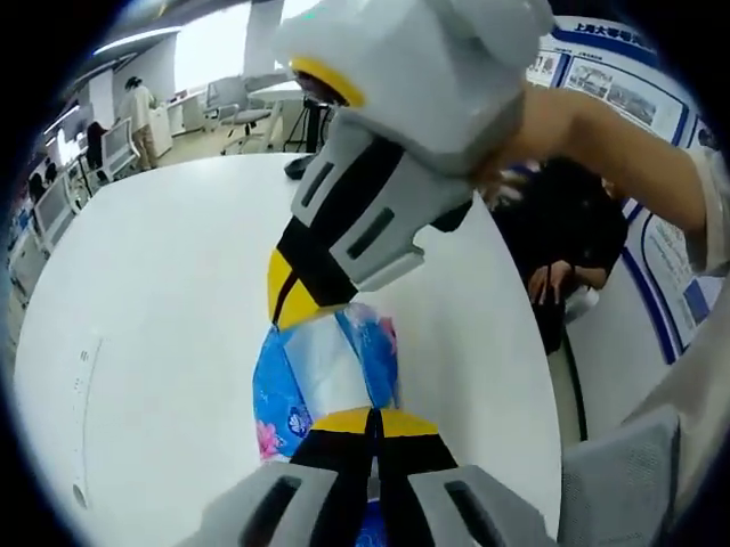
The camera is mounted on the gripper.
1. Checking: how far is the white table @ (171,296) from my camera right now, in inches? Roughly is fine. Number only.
8
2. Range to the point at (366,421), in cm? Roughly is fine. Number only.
9
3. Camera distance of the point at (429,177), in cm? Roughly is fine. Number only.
8
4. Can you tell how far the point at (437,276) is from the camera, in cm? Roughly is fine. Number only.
28
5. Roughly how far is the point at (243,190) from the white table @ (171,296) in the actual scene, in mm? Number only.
213
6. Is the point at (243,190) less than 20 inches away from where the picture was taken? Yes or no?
yes
